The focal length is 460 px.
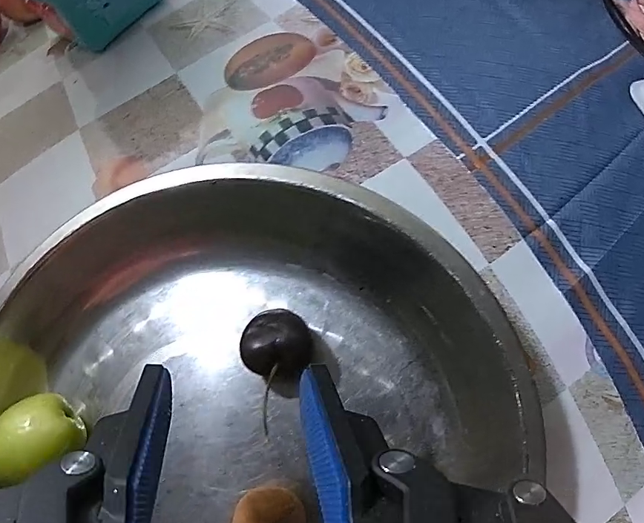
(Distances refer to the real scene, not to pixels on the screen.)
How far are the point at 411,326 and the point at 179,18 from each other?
238 mm

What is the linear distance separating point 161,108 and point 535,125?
19.8 centimetres

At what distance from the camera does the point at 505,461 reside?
0.134m

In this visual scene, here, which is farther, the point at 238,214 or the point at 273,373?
the point at 238,214

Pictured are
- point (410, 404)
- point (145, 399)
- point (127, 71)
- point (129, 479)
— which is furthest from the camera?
point (127, 71)

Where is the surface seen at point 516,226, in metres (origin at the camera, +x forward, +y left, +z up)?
(0.188, -0.086, 0.015)

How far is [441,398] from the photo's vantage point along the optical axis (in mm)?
163

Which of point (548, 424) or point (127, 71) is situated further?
point (127, 71)

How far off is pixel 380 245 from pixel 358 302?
0.090 feet

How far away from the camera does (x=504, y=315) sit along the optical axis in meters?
0.143

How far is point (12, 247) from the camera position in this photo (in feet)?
0.675

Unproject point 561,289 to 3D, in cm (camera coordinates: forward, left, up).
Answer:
(17.6, -10.4, -1.2)

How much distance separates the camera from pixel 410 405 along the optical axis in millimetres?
166

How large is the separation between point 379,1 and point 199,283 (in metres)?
0.200

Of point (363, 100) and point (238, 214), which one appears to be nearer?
point (238, 214)

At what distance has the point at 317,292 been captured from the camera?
0.606 feet

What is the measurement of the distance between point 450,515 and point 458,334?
0.094 meters

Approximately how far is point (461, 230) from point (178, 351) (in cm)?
13.1

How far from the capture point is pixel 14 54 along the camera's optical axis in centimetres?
27.6

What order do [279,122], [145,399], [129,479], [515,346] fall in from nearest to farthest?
[129,479] < [145,399] < [515,346] < [279,122]

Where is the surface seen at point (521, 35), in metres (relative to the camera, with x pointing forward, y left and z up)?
(0.229, -0.125, 0.131)

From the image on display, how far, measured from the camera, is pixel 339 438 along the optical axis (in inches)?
3.59

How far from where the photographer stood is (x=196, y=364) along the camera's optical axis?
0.179 metres
